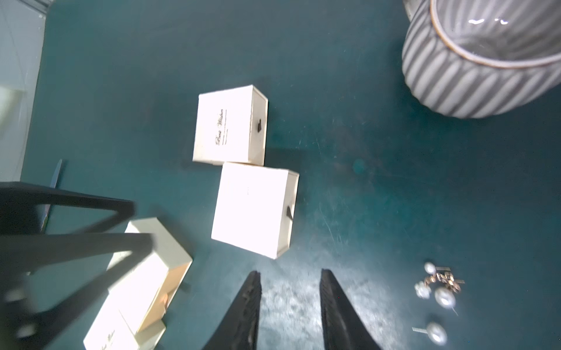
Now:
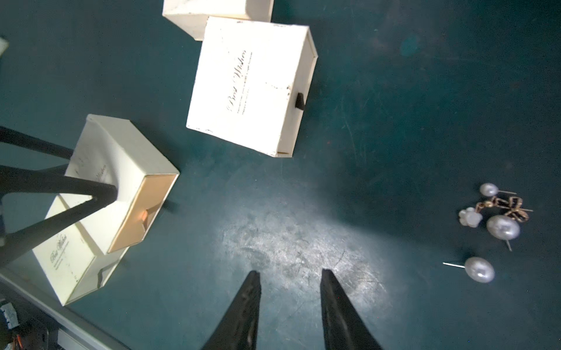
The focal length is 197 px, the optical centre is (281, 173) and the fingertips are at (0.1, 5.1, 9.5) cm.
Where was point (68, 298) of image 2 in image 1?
out of view
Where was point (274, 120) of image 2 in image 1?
[272, 231]
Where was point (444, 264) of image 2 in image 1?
[413, 331]
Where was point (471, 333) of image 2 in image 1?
out of view
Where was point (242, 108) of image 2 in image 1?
[249, 221]
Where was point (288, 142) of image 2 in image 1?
[285, 240]
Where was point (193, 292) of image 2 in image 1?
out of view
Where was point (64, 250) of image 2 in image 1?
[112, 342]
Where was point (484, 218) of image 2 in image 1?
[432, 291]
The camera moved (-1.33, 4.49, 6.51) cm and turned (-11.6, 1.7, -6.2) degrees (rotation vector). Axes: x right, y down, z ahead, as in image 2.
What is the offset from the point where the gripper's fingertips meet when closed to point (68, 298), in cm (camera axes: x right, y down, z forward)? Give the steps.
In image 1: out of view, so can't triangulate
Depth: about 20.4 cm
Right of the camera: about -22.1 cm
Down from the camera: about 12.2 cm
From the fingertips = (right, down, depth) - fingertips = (-22.1, 12.2, 20.4) - (0.1, 5.1, 9.5) = (-22.2, 7.1, 10.9) cm
Between the fingers? no
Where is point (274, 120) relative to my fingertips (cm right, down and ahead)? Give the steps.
In image 1: (272, 231)
Lens distortion: small, but non-square pixels can throw off triangulation
Depth: about 13.0 cm
Right of the camera: about -0.4 cm
Down from the camera: about -3.3 cm
From the fingertips = (right, down, depth) - fingertips = (-0.4, -3.3, 13.0) - (0.1, 5.1, 9.5) = (-0.5, -8.4, 3.5) cm
Between the fingers? no
